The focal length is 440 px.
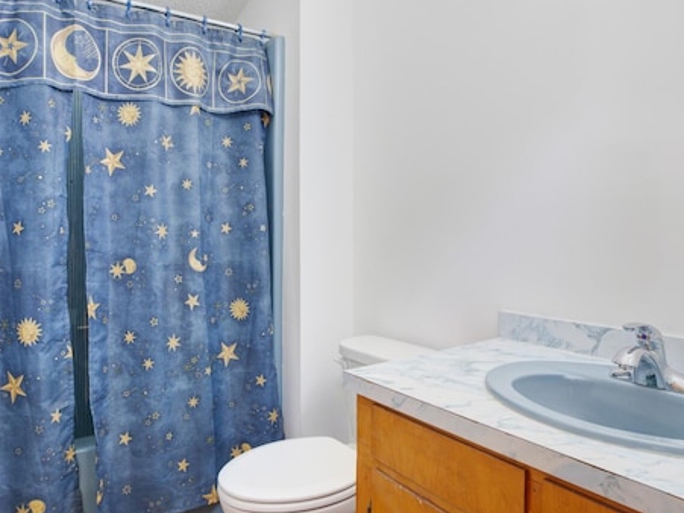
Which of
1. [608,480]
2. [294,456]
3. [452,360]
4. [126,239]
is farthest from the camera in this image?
[126,239]

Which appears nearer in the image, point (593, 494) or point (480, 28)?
point (593, 494)

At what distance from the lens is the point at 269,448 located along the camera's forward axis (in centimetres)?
140

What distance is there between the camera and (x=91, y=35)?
60.9 inches

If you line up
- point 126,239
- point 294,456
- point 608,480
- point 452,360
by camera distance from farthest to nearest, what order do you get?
point 126,239
point 294,456
point 452,360
point 608,480

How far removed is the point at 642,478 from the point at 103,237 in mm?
1622

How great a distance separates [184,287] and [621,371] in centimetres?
142

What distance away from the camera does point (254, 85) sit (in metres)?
1.84

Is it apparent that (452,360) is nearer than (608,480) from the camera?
No

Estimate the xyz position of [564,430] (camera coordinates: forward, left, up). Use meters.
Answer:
(0.70, -0.35, -0.27)

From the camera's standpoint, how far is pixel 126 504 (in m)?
1.60

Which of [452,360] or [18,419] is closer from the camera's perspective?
[452,360]

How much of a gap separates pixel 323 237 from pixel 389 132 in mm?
491

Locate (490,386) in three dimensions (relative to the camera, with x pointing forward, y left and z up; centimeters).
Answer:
(87, -29, -25)

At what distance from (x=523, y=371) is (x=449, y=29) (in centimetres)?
111

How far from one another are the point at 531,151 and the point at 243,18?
5.47 ft

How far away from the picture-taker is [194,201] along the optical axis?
1.71 metres

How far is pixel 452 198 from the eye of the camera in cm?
146

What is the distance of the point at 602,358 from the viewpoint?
109 cm

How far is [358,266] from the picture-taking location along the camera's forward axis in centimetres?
188

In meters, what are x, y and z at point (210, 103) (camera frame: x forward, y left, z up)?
(1.77, 0.54, 0.62)

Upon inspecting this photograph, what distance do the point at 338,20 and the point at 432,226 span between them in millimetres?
1006

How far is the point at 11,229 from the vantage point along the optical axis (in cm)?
144
